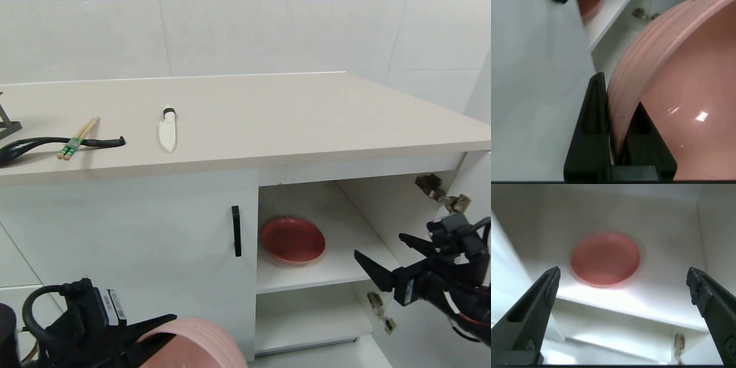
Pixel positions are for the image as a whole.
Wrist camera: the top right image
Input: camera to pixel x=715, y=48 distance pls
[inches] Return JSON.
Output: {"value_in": 5.3}
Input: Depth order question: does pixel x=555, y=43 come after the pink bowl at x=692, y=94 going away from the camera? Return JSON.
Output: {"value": true}
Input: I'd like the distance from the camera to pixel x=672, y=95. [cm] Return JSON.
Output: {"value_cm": 14.9}
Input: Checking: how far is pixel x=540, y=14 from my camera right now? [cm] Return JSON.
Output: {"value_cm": 21.8}
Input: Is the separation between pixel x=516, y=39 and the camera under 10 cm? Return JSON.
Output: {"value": false}
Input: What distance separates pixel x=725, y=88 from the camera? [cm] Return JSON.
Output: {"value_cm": 15.1}
